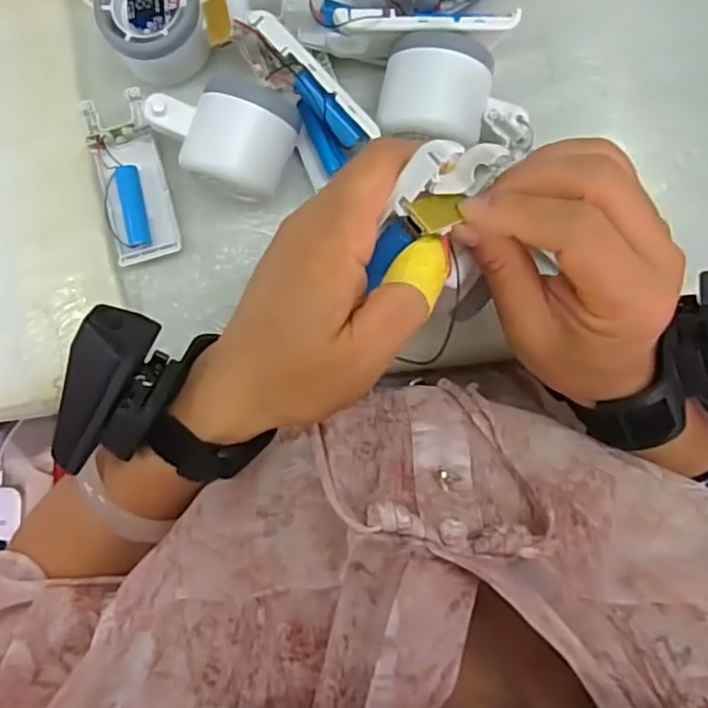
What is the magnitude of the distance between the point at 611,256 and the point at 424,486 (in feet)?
0.404

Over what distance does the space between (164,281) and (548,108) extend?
252mm

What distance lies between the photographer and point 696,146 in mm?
381

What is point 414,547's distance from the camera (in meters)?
0.251

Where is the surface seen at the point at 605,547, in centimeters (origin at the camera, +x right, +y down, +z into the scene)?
(9.9, 7.6, 27.1)

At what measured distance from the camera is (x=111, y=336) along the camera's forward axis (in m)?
0.243

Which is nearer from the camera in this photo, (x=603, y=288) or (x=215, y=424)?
(x=603, y=288)

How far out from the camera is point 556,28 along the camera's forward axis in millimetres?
371

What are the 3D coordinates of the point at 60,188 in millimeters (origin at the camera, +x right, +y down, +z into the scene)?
(-183, -102, 374)

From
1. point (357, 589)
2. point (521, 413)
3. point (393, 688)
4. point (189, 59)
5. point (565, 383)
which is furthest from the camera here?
point (189, 59)

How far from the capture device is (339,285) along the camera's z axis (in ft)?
0.743

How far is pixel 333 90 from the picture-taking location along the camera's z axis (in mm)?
333

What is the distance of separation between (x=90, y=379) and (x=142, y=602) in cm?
8.6

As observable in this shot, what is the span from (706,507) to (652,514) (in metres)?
0.022

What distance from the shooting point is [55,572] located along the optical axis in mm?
303

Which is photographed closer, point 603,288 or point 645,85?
point 603,288

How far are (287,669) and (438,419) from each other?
5.72 inches

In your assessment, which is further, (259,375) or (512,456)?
(512,456)

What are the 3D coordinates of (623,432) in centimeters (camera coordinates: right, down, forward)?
(12.0, 3.4, 30.2)

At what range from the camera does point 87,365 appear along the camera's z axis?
0.816 feet

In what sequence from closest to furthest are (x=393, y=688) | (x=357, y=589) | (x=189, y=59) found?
(x=393, y=688)
(x=357, y=589)
(x=189, y=59)

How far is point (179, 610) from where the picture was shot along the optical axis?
0.732ft

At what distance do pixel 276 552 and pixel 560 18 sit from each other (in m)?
0.337
